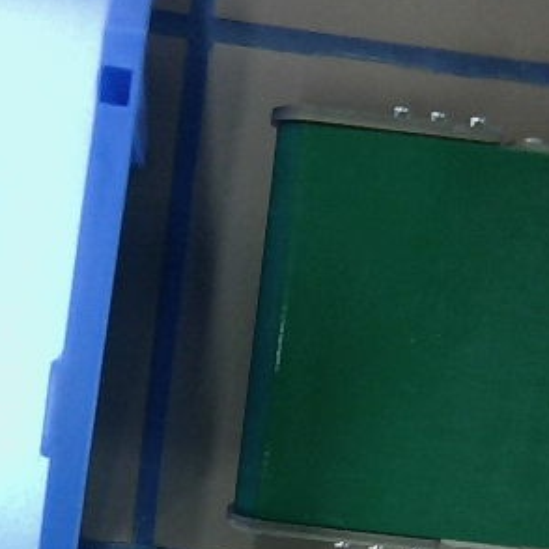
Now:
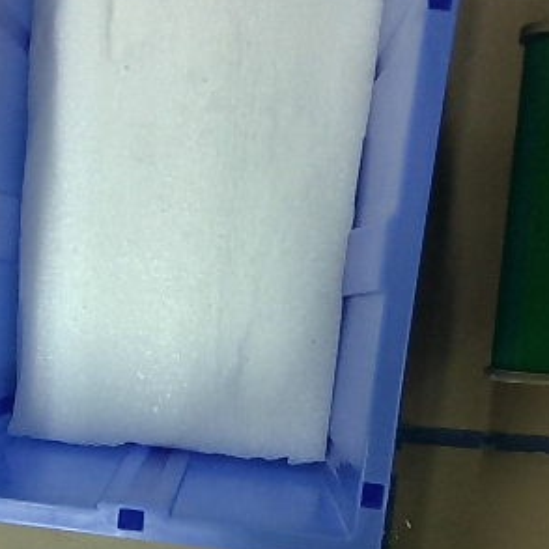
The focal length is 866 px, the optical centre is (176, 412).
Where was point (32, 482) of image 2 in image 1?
out of view
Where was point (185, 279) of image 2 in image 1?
out of view
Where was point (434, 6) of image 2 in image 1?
[106, 100]
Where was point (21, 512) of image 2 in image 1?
out of view
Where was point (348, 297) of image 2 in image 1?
hidden
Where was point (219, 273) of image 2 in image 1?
out of view
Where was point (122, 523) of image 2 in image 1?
out of view
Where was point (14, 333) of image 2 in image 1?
out of view
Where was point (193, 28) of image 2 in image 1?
out of view
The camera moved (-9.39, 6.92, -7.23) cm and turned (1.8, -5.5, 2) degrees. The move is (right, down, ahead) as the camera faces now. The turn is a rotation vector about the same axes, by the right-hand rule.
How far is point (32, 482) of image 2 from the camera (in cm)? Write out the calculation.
Same point in image 1: out of view, so can't triangulate
Depth ≈ 38.2 cm
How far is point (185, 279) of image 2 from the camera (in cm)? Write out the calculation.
Same point in image 1: out of view, so can't triangulate
Depth ≈ 44.3 cm
